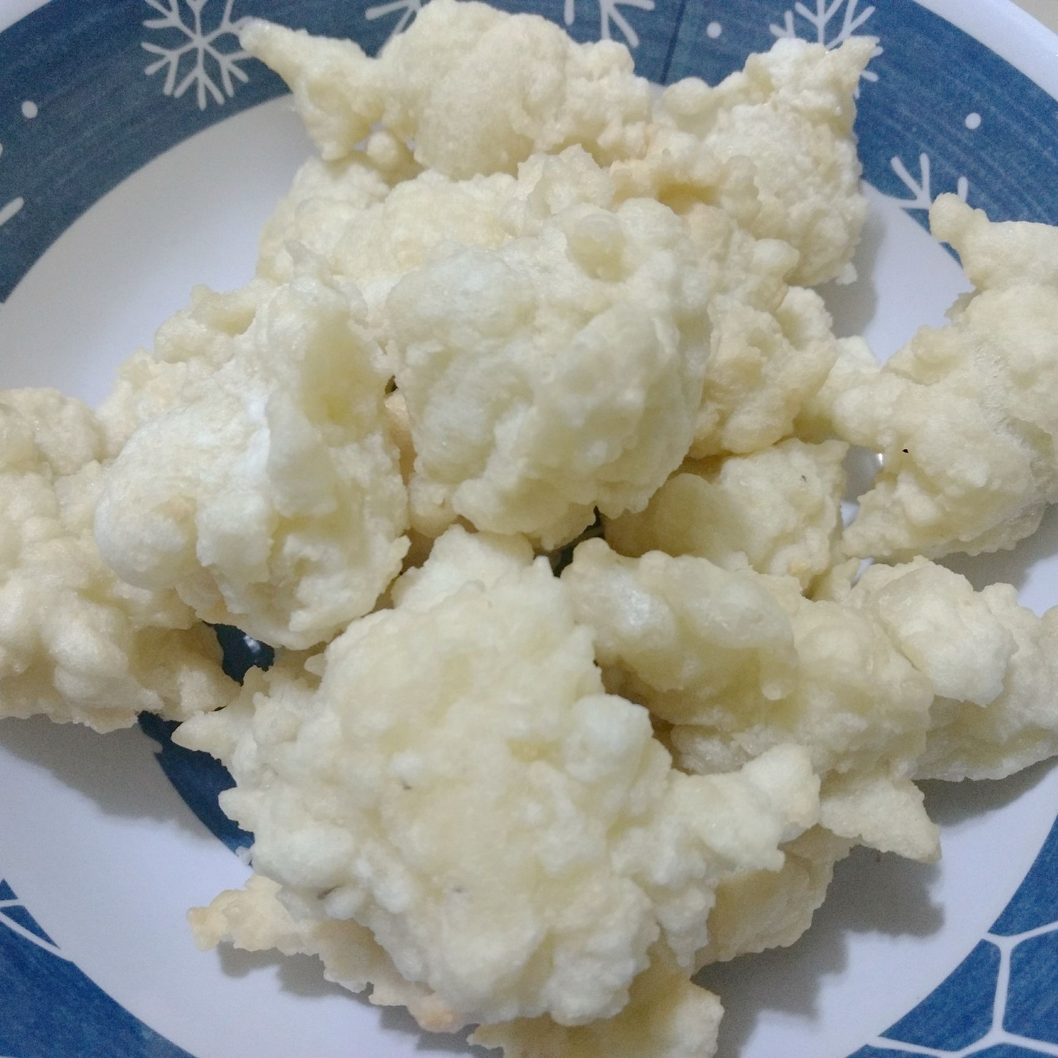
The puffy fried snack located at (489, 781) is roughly 7.8 centimeters across.
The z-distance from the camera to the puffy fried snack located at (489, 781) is 23.4 centimeters.
